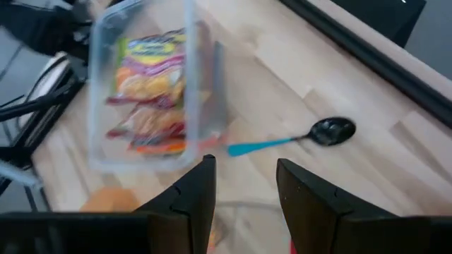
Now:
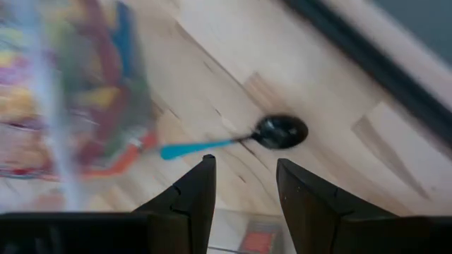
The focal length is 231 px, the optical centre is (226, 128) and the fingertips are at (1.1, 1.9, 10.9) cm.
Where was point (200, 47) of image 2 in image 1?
[271, 72]
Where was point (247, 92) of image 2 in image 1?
[306, 103]
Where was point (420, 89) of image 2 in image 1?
[445, 100]
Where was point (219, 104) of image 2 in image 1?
[283, 112]
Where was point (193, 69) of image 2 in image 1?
[264, 87]
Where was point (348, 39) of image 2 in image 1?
[383, 65]
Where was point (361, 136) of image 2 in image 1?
[398, 137]
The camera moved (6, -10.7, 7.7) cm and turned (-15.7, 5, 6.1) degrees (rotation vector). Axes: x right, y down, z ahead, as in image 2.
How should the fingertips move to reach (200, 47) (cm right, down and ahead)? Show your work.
Same point in image 1: (271, 72)
Lens distortion: small
Without the rotation = (271, 72) rotated by (15.7, -5, -6.1) degrees = (244, -4)
Parallax in y = -4 - 47 = -51 px
Pixels from centre = -4 - 128 = -132 px
Depth = (focal length * move down - pixels from centre * move ahead) / parallax = (231 * (-10.7) - (-132) * 7.7) / (-51) = (-2471.7 - (-1016.4)) / (-51) = -1455.3 / (-51) = 28.5 cm
Right of the camera ≈ -3.1 cm
Down from the camera ≈ -10.1 cm
From the fingertips = (right, down, depth) - fingertips = (-3.1, -10.1, 28.5) - (1.1, 1.9, 10.9) = (-4.2, -12.0, 17.6) cm
Would closing now pinch that exact spot? no
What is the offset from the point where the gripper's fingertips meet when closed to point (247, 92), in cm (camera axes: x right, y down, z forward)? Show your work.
Same point in image 1: (306, 103)
Lens distortion: small
Without the rotation = (306, 103) rotated by (15.7, -5, -6.1) degrees = (282, 29)
Parallax in y = 29 - 92 = -63 px
Pixels from centre = 29 - 128 = -99 px
Depth = (focal length * move down - pixels from centre * move ahead) / parallax = (231 * (-10.7) - (-99) * 7.7) / (-63) = (-2471.7 - (-762.3)) / (-63) = -1709.4 / (-63) = 27.1 cm
Right of the camera = (x - centre x) * depth / focal length = (247 - 226) * 27.1 / 231 = 2.5 cm
Down from the camera = (y - centre y) * depth / focal length = (92 - 128) * 27.1 / 231 = -4.2 cm
From the fingertips = (right, down, depth) - fingertips = (2.5, -4.2, 27.1) - (1.1, 1.9, 10.9) = (1.4, -6.1, 16.2) cm
Would closing now pinch that exact spot? no
